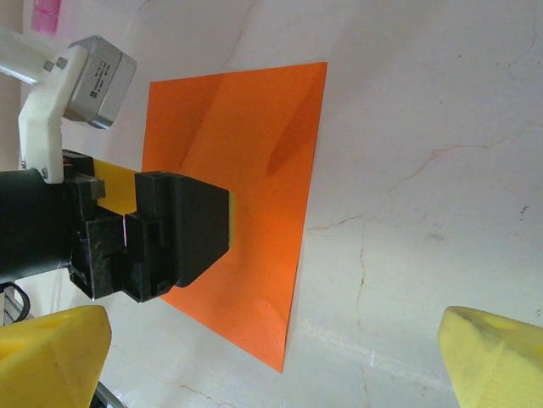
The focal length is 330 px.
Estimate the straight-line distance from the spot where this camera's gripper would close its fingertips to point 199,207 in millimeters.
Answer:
93

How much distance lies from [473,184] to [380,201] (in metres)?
0.044

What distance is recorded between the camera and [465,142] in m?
0.150

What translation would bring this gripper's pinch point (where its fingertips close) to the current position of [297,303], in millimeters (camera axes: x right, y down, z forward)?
(16, 29, 115)

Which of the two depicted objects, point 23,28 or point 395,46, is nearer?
point 395,46

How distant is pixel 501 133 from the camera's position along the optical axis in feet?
0.465

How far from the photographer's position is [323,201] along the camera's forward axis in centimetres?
19.7

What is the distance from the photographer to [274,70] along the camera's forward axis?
22.1 cm

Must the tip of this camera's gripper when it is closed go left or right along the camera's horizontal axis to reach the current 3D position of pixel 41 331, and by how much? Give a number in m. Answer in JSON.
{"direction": "left", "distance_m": 0.053}

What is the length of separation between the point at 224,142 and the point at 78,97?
106 mm

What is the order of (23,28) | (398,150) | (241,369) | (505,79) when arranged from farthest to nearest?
(23,28) → (241,369) → (398,150) → (505,79)

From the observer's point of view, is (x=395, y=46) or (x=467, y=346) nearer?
(x=467, y=346)

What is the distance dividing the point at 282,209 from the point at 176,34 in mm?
192

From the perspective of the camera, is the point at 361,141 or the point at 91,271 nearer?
the point at 91,271

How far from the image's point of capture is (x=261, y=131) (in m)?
0.228

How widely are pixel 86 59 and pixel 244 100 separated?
0.339 ft

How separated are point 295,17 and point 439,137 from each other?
12.0 cm

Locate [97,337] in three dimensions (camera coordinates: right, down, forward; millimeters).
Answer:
(-47, 36, 89)

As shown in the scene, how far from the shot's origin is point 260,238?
0.228 m

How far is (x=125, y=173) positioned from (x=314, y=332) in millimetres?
183

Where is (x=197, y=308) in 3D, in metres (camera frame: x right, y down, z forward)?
(-0.059, 0.086, 0.272)

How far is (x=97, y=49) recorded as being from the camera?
16.8 cm

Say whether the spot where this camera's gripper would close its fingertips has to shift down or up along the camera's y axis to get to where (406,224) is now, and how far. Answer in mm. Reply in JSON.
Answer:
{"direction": "up", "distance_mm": 23}

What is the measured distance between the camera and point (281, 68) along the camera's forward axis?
0.713ft

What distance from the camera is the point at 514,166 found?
13.9cm

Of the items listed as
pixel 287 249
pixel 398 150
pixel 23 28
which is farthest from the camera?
pixel 23 28

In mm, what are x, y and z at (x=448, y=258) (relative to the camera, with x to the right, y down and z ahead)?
(83, 26, 155)
